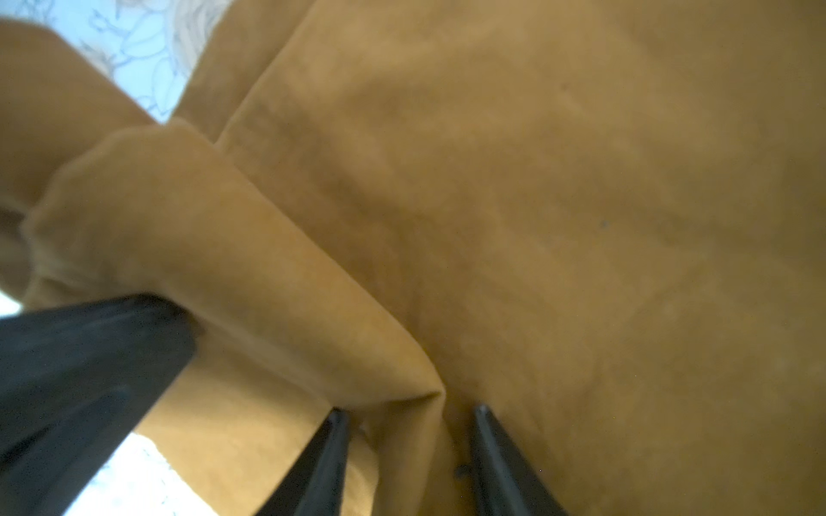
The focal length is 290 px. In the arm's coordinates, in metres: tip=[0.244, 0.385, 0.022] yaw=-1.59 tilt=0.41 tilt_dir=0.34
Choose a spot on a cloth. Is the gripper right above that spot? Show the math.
Cloth: pixel (443, 205)
Going straight down, the gripper lands at: (409, 423)
Error right in the image ≈ 0.010 m
Error up in the image ≈ 0.066 m
Image right, in the arm's axes = (cos(yaw), sin(yaw)) = (cos(-1.59), sin(-1.59)) = (-0.019, -1.000)
Image up, in the arm's axes = (-sin(yaw), cos(yaw)) = (1.000, -0.019)
Move = error right × image right + error up × image up = 0.010 × (-0.019, -1.000) + 0.066 × (1.000, -0.019) = (0.066, -0.011) m
New position = tip + move = (0.244, 0.385) + (0.066, -0.011) = (0.310, 0.374) m
Distance to move = √(0.066² + (-0.011)²) = 0.067 m
Lined up (within 0.02 m)? 0.067 ≥ 0.02, so no
